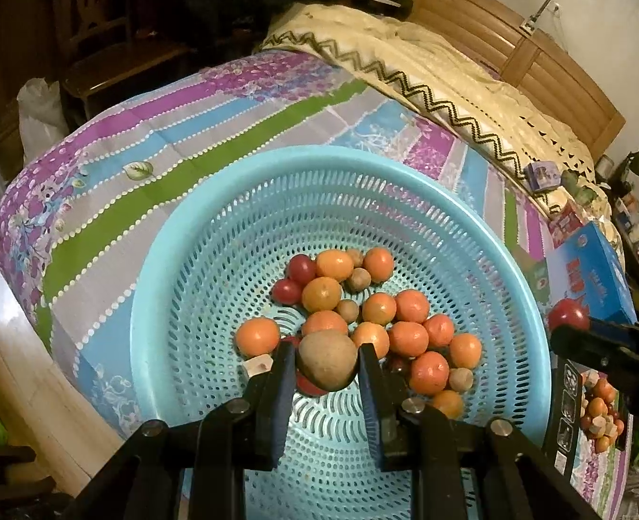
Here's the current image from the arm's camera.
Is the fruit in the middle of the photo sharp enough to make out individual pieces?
Yes, the individual pieces of fruit are clear enough to tell apart.
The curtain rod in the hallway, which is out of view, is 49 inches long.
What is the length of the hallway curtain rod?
49 inches
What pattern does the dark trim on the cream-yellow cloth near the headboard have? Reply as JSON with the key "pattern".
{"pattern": "zigzag"}
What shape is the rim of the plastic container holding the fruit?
The rim is round.
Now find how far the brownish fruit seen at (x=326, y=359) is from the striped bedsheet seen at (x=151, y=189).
Approx. 12.1in.
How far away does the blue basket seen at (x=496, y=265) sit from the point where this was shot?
Approx. 10.7in.
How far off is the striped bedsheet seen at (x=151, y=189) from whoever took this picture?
Approx. 11.8in.
